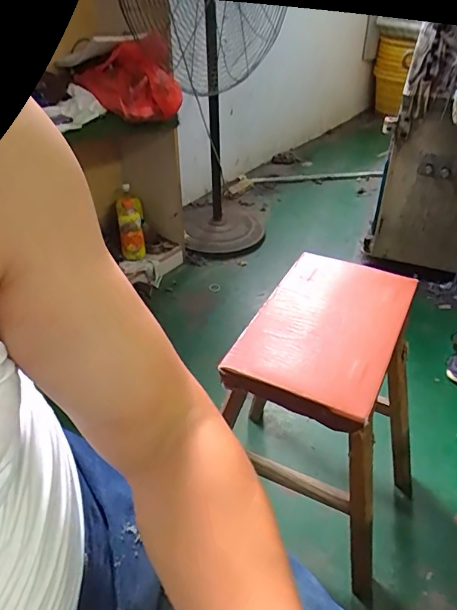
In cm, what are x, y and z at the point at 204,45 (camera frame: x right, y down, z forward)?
(-8.4, -92.2, 166.3)

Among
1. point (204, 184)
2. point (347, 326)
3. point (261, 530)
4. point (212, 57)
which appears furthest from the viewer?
point (204, 184)

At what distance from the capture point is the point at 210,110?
1.816 meters

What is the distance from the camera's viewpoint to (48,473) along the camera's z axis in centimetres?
34.2

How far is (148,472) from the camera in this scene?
1.044 ft

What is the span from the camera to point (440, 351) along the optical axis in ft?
4.887

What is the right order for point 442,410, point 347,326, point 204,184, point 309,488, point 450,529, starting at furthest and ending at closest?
point 204,184 > point 442,410 > point 450,529 > point 309,488 > point 347,326

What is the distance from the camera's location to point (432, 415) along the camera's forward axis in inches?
49.12

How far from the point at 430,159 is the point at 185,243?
0.958 metres

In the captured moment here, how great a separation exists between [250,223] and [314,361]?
148.9 cm

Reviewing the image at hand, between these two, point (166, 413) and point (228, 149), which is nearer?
point (166, 413)

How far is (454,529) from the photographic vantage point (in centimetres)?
100.8

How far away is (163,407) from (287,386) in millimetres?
380

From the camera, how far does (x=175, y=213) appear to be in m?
1.835

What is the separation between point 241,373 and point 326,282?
0.264 m

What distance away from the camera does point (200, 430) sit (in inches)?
12.29

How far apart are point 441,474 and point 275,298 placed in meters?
0.640

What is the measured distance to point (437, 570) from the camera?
36.82 inches

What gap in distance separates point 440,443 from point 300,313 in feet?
2.094

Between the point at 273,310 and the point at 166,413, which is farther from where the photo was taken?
the point at 273,310

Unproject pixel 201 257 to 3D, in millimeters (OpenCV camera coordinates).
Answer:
(-111, -194, 1916)

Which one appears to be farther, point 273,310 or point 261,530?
point 273,310

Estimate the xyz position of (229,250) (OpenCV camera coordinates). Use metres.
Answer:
(0.006, -0.227, 1.970)
